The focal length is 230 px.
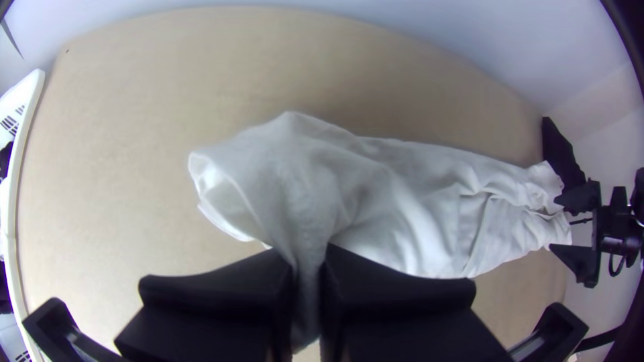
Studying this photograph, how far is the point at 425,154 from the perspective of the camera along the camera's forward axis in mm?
214

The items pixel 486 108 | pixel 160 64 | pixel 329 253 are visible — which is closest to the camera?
pixel 329 253

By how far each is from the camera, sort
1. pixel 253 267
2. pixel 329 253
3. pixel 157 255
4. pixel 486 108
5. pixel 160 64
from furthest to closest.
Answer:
pixel 486 108 → pixel 160 64 → pixel 157 255 → pixel 329 253 → pixel 253 267

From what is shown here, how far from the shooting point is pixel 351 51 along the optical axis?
0.225 m

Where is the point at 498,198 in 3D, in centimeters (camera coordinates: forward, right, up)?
(23.0, 25.7, -1.8)

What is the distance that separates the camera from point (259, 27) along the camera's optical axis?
20.6 centimetres

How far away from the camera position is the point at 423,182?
0.678 ft

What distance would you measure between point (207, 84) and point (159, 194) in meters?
0.104

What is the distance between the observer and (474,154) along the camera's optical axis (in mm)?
237

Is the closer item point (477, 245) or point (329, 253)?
point (329, 253)

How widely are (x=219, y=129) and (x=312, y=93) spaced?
0.290 ft

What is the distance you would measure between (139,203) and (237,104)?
0.372 feet

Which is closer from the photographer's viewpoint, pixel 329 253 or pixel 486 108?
pixel 329 253

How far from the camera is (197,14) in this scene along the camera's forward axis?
7.65 inches

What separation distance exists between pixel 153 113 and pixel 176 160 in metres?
0.052

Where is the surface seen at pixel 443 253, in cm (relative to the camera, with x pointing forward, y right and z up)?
(18.3, 12.9, -6.4)

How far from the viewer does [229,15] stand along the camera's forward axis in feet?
0.663

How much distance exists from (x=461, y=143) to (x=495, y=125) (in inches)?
5.27

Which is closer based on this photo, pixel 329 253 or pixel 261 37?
pixel 329 253

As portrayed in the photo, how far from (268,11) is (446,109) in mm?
250

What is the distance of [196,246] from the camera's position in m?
0.149

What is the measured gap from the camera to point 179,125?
165mm

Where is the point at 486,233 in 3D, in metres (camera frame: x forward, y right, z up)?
(0.210, 0.216, -0.058)
